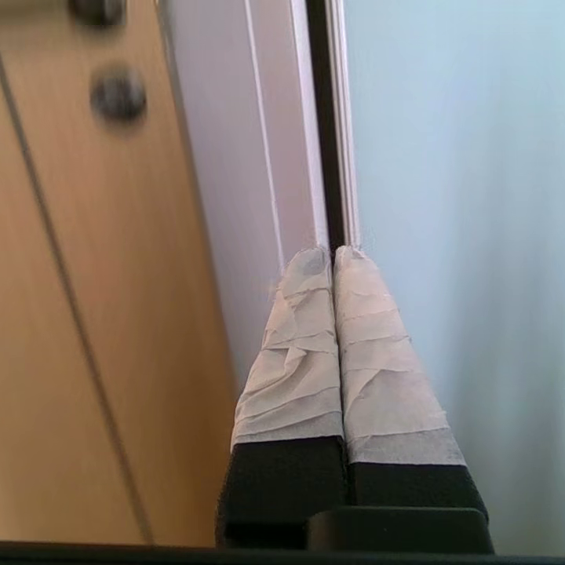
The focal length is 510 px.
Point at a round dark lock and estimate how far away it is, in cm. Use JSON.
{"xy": [117, 85], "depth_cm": 52.5}
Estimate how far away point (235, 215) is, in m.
0.680
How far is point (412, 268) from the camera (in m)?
0.726
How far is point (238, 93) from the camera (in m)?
0.622
